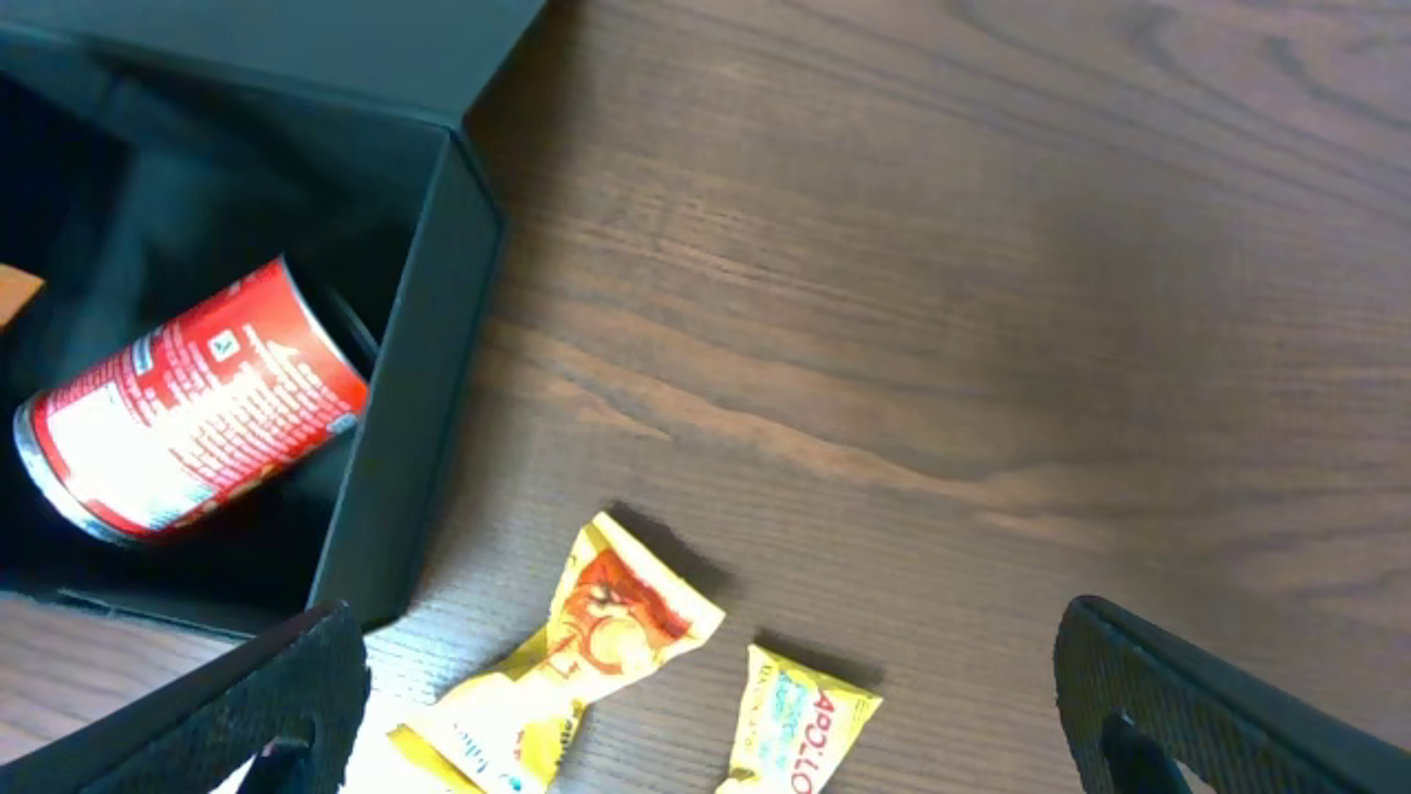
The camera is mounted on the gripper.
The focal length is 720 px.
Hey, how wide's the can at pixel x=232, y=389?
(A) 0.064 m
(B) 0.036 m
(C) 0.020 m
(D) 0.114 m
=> (A)
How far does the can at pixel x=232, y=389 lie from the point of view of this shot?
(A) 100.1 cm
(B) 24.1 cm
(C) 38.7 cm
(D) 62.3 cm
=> (B)
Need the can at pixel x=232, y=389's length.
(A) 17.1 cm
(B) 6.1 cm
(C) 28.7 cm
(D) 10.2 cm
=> (D)
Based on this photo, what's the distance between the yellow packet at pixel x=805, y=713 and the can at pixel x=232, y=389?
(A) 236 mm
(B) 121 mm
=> (A)
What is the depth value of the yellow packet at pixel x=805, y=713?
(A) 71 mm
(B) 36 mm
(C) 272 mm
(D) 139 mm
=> (C)
